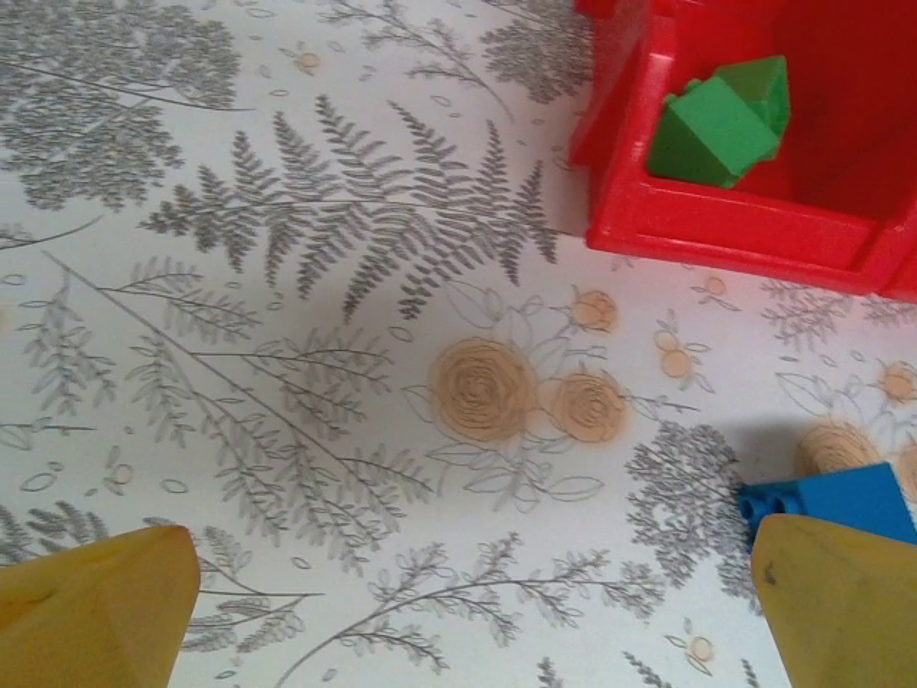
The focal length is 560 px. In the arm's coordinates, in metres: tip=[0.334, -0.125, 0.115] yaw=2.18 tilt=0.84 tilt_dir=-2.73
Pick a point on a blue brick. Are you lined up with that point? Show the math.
Blue brick: pixel (857, 498)
Going straight down, the gripper lands at: (412, 554)
Offset right in the image ≈ 0.143 m
Offset up in the image ≈ 0.015 m
Image right, in the arm's axes = (cos(yaw), sin(yaw)) = (cos(2.18), sin(2.18)) = (-0.572, 0.820)
Image up, in the arm's axes = (-sin(yaw), cos(yaw)) = (-0.820, -0.572)
Move = offset right * image right + offset up * image up = 0.143 * (-0.572, 0.820) + 0.015 * (-0.820, -0.572) = (-0.094, 0.109) m
Goal = tip + move = (0.334, -0.125) + (-0.094, 0.109) = (0.240, -0.016) m
Length of the move = sqrt((-0.094)^2 + 0.109^2) = 0.144 m
Lined up (within 0.02 m)? 0.144 >= 0.02, so no
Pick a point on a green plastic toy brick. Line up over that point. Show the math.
Green plastic toy brick: pixel (724, 125)
Going straight down, the gripper lands at: (412, 554)
Offset right in the image ≈ 0.117 m
Offset up in the image ≈ 0.159 m
Image right, in the arm's axes = (cos(yaw), sin(yaw)) = (cos(2.18), sin(2.18)) = (-0.572, 0.820)
Image up, in the arm's axes = (-sin(yaw), cos(yaw)) = (-0.820, -0.572)
Move = offset right * image right + offset up * image up = 0.117 * (-0.572, 0.820) + 0.159 * (-0.820, -0.572) = (-0.197, 0.005) m
Goal = tip + move = (0.334, -0.125) + (-0.197, 0.005) = (0.137, -0.120) m
Length of the move = sqrt((-0.197)^2 + 0.005^2) = 0.197 m
Lined up before the move (within 0.02 m)? 0.197 >= 0.02, so no
